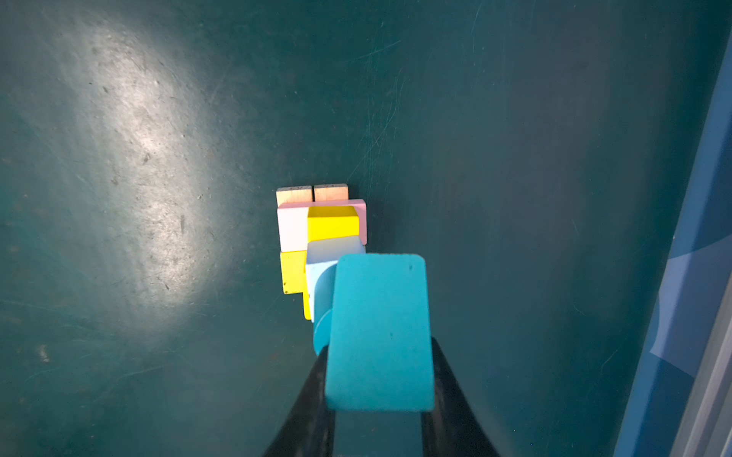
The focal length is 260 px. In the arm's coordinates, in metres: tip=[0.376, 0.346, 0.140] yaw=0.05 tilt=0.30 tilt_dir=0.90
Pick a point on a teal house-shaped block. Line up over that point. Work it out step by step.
Teal house-shaped block: at (378, 332)
Going straight down, the gripper lands at: (335, 237)
Gap right in the picture ≈ -0.001 m
Gap up in the picture ≈ 0.025 m (measured parallel to the ground, though from here the point appears below the landing spot)
Picture right, in the arm's axes = (cos(yaw), sin(yaw)) = (cos(0.05), sin(0.05)) = (0.999, 0.050)
Picture up, in the arm's axes = (-sin(yaw), cos(yaw)) = (-0.050, 0.999)
Move = gap right × picture right + gap up × picture up = -0.001 × (0.999, 0.050) + 0.025 × (-0.050, 0.999) = (-0.002, 0.025) m
New position = tip + move = (0.376, 0.346) + (-0.002, 0.025) = (0.374, 0.371) m
Length of the move = √((-0.002)² + 0.025²) = 0.025 m
Lined up before the move (within 0.02 m)? 0.025 ≥ 0.02, so no
